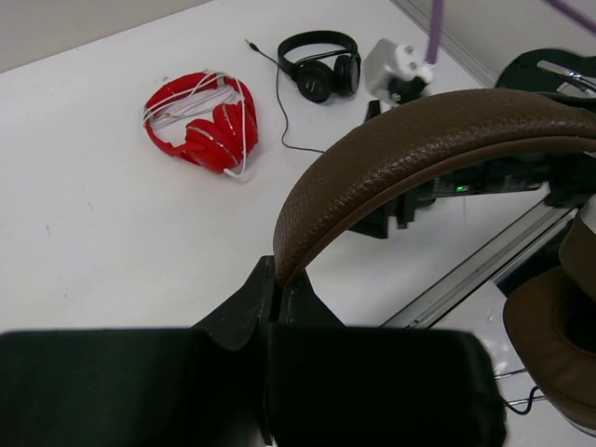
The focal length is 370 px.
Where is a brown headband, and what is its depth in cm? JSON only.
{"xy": [438, 134], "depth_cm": 9.2}
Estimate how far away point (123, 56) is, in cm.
65.7
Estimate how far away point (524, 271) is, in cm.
55.6
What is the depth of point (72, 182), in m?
0.55
